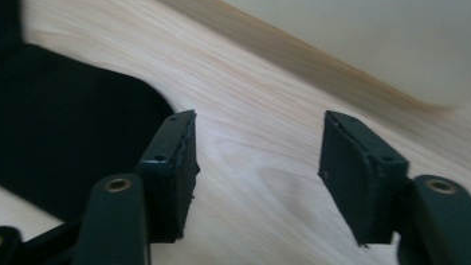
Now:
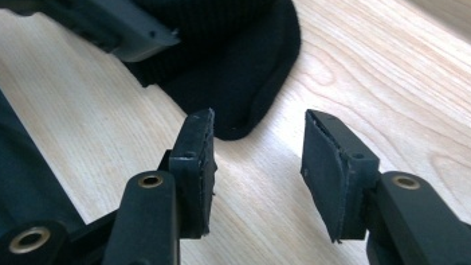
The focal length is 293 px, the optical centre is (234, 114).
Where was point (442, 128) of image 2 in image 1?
[226, 119]
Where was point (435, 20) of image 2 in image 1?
[223, 38]
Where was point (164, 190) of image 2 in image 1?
on the gripper
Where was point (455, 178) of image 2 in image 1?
[236, 155]
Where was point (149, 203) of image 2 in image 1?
on the gripper
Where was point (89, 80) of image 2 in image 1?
out of view
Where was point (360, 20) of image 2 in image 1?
[167, 46]
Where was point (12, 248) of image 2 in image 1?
on the gripper
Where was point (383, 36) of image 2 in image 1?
[184, 56]
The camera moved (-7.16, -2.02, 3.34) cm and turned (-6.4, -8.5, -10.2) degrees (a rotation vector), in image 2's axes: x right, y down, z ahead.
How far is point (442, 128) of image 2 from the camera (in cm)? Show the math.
Same point in image 1: (226, 119)
Lens distortion: small
Corrected for the turn = (226, 119) rotated by (6.4, 8.5, 10.2) degrees = (272, 89)
Disparity in x = 272 − 442 = -170 px
Pixels from centre = 272 − 234 = 38 px
Depth = (focal length × move right − pixels from centre × move ahead) ÷ disparity = (293 × (-7.16) − 38 × 3.34) ÷ (-170) = (-2097.88 − 126.92) ÷ (-170) = -2224.8 ÷ (-170) = 13.1 cm
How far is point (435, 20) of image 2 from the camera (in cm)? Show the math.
Same point in image 1: (223, 38)
Lens distortion: small
Corrected for the turn = (223, 38) rotated by (6.4, 8.5, 10.2) degrees = (284, 4)
Disparity in x = 284 − 435 = -151 px
Pixels from centre = 284 − 234 = 50 px
Depth = (focal length × move right − pixels from centre × move ahead) ÷ disparity = (293 × (-7.16) − 50 × 3.34) ÷ (-151) = (-2097.88 − 167) ÷ (-151) = -2264.88 ÷ (-151) = 15.0 cm
